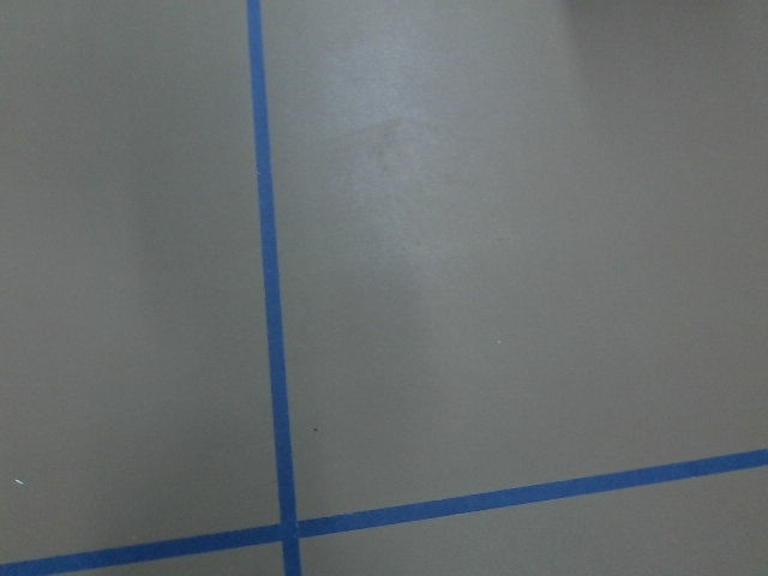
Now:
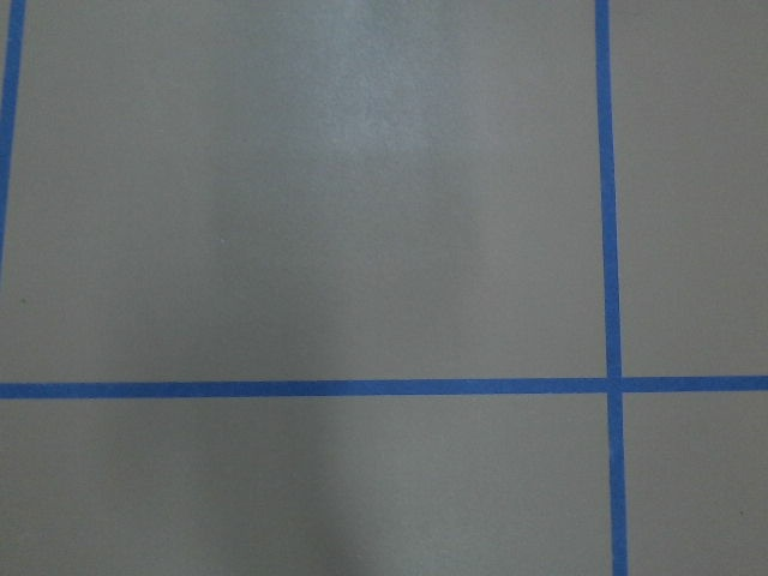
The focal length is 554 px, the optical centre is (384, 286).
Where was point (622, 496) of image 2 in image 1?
out of view
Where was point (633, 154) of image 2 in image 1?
out of view
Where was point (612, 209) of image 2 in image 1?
out of view
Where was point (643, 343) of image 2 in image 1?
out of view
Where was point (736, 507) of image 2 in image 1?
out of view
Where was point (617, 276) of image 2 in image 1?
out of view
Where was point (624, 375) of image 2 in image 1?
out of view
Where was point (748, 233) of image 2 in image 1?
out of view
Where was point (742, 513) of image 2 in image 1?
out of view
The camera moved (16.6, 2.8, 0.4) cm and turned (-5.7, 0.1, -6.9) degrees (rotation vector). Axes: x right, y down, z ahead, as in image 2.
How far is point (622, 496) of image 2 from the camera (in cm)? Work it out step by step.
In image 1: out of view, so can't triangulate
Estimated depth ≈ 35.9 cm
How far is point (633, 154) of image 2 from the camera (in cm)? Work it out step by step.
In image 1: out of view, so can't triangulate
Estimated depth ≈ 38.5 cm
